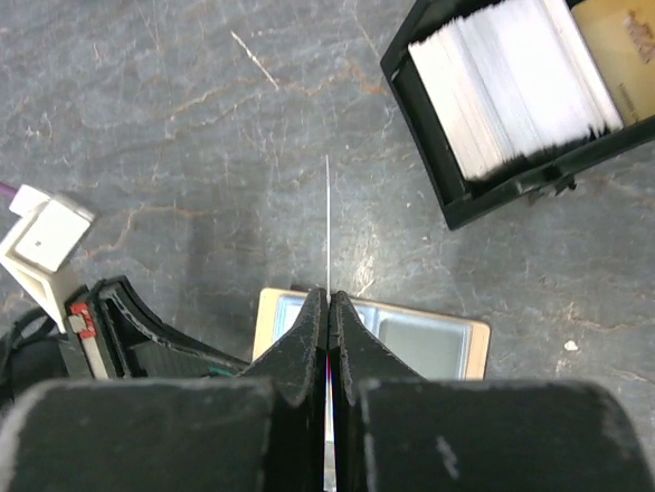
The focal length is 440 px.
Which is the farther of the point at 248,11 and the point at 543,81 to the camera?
the point at 248,11

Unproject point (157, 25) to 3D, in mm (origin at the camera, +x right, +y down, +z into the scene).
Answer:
(-151, -196, 389)

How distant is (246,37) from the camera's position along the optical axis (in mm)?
356

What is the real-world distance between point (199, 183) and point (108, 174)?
0.102 meters

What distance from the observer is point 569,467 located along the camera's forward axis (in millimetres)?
30

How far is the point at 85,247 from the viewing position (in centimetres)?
41.3

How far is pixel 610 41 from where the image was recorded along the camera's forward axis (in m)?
0.256

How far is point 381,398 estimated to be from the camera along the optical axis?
0.033m

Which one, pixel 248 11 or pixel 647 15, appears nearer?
pixel 647 15

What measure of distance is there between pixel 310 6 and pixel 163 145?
16.8 centimetres

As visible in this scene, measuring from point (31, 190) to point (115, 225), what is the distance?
134 millimetres

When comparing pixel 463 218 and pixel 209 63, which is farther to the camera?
pixel 209 63

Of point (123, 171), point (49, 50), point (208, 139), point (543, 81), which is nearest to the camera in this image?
point (543, 81)

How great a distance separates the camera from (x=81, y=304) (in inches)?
9.36

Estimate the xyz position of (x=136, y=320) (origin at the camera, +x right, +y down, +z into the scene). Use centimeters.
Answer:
(-11.3, 4.4, 26.1)

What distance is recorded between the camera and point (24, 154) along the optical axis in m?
0.447

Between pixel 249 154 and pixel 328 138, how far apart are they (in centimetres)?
6.7

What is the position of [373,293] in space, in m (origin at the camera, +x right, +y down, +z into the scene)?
(0.033, 0.034, 0.313)

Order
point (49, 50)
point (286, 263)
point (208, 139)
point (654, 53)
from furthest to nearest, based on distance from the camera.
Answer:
1. point (49, 50)
2. point (208, 139)
3. point (286, 263)
4. point (654, 53)

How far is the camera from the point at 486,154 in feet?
0.770

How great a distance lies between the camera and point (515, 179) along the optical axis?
0.687ft

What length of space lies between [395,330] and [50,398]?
0.922 feet

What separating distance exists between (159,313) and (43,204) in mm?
163
